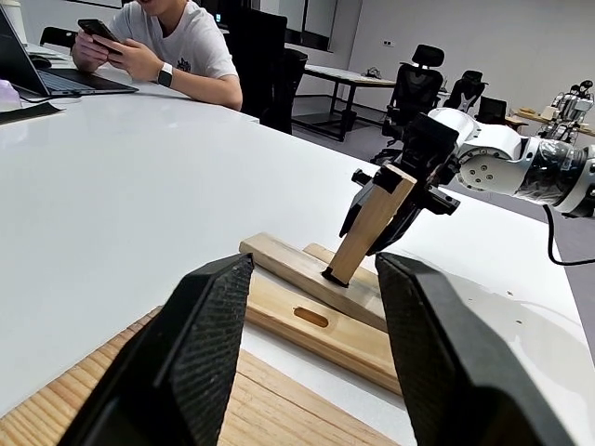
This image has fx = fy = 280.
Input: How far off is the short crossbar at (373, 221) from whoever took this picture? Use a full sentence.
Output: The short crossbar at (373, 221) lies at roughly 24.9 centimetres from the camera.
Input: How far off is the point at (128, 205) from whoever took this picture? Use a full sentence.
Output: The point at (128, 205) lies at roughly 36.2 centimetres from the camera.
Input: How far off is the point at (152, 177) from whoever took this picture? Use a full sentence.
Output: The point at (152, 177) lies at roughly 43.5 centimetres from the camera.
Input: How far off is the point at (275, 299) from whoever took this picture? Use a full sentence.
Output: The point at (275, 299) lies at roughly 24.7 centimetres from the camera.
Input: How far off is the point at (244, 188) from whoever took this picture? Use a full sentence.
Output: The point at (244, 188) lies at roughly 46.3 centimetres from the camera.
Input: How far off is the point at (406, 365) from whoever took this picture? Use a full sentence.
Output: The point at (406, 365) lies at roughly 7.2 centimetres from the camera.
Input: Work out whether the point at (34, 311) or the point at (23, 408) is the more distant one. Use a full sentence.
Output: Of the point at (34, 311) and the point at (23, 408), the more distant from the viewpoint is the point at (34, 311).
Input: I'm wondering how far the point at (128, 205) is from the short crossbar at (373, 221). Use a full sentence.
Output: As the crow flies, the short crossbar at (373, 221) to the point at (128, 205) is 31.0 centimetres.
